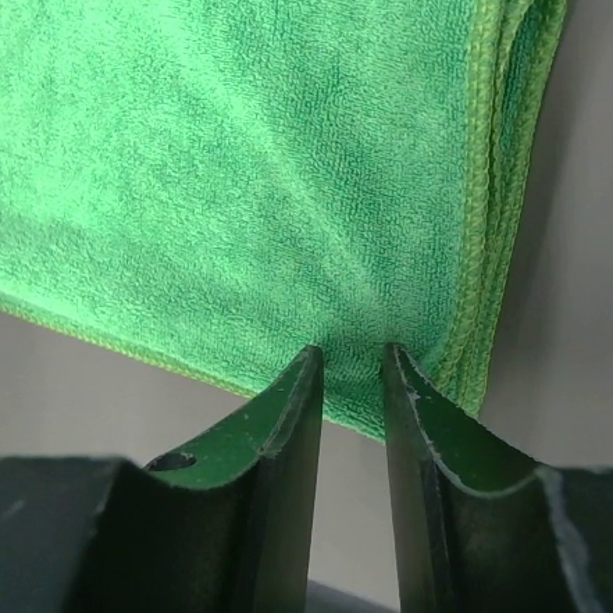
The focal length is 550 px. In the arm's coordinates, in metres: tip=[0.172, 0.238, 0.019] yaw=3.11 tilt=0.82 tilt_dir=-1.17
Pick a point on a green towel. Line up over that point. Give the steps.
Green towel: pixel (207, 160)
Going straight down, the gripper lands at: (356, 355)
Error right in the image ≈ -0.044 m
Error up in the image ≈ 0.054 m
Image right, in the arm's axes = (cos(yaw), sin(yaw)) = (cos(3.11), sin(3.11)) = (-1.000, 0.032)
Image up, in the arm's axes = (-sin(yaw), cos(yaw)) = (-0.032, -1.000)
Move = error right × image right + error up × image up = -0.044 × (-1.000, 0.032) + 0.054 × (-0.032, -1.000) = (0.042, -0.055) m
New position = tip + move = (0.172, 0.238) + (0.042, -0.055) = (0.214, 0.183) m
Length of the move = √(0.042² + (-0.055)²) = 0.069 m
Already lined up (within 0.02 m)? 0.069 ≥ 0.02, so no
